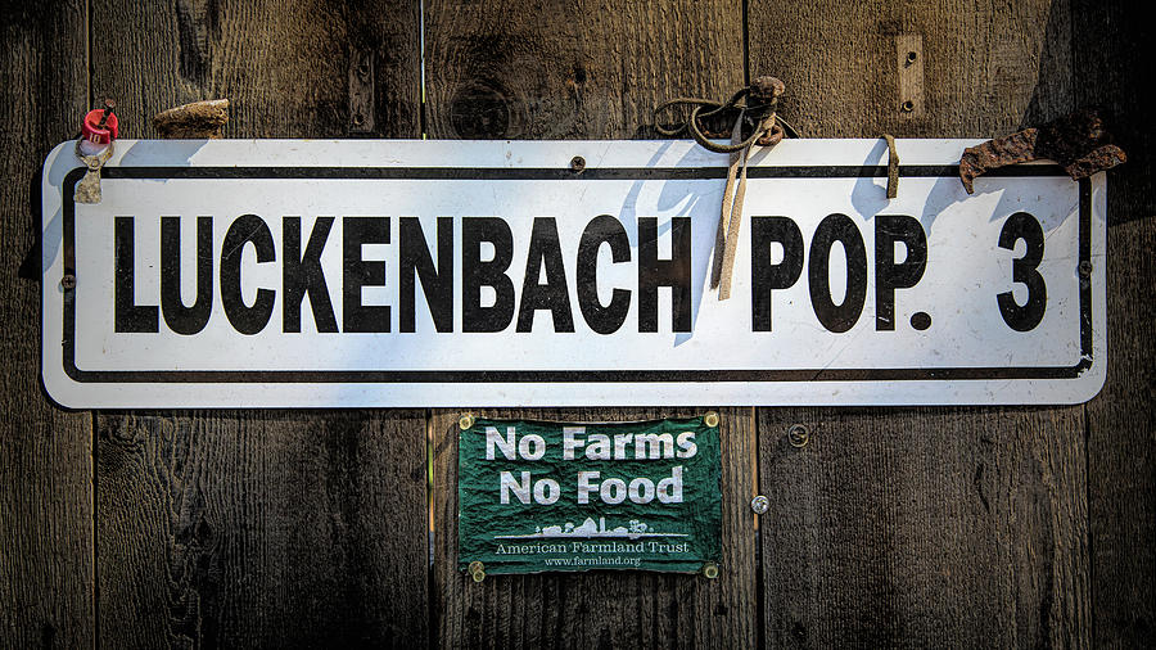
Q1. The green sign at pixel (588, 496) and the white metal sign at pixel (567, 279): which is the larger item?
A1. The white metal sign.

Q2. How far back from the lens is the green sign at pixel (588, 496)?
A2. 0.44 metres.

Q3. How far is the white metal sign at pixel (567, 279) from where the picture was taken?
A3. 0.44 metres.

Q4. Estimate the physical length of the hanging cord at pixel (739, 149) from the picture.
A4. 0.12 metres.

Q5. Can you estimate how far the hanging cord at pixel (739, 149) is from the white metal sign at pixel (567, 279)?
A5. 0.12 metres.

